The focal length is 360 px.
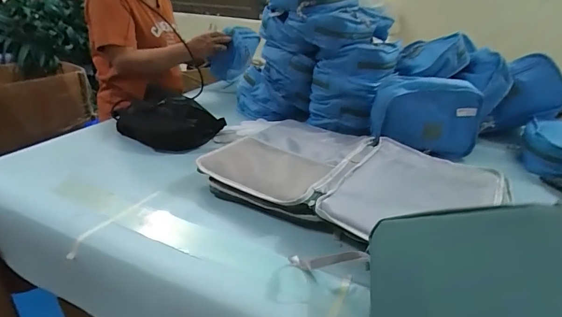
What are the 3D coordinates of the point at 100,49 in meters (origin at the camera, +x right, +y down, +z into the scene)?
(-0.526, -0.317, 1.048)

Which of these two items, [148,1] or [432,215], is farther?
[148,1]

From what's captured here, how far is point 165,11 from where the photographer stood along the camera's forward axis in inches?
44.67

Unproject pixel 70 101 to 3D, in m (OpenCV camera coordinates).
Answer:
(-0.802, -0.218, 1.371)

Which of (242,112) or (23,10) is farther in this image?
(23,10)

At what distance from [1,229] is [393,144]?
681mm

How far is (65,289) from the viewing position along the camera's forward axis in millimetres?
505

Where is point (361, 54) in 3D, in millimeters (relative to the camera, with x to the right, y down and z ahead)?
(173, -221, 769)

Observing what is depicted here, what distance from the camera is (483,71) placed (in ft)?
2.615

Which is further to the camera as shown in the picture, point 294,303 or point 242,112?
point 242,112

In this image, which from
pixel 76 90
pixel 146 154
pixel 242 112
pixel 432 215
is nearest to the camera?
pixel 432 215

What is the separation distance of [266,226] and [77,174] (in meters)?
0.367

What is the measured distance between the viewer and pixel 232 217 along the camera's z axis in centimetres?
57.1

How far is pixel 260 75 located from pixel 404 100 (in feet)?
1.281

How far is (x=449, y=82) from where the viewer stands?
0.692 m

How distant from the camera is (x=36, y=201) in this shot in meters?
0.573

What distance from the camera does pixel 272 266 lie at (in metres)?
0.470

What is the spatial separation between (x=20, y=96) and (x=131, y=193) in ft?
3.335

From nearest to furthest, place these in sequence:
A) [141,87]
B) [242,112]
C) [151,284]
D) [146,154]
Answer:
[151,284] < [146,154] < [242,112] < [141,87]

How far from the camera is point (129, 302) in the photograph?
0.461 m

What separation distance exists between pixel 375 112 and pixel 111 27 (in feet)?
2.476

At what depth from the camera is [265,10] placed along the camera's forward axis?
0.893 metres

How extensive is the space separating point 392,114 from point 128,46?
0.764m
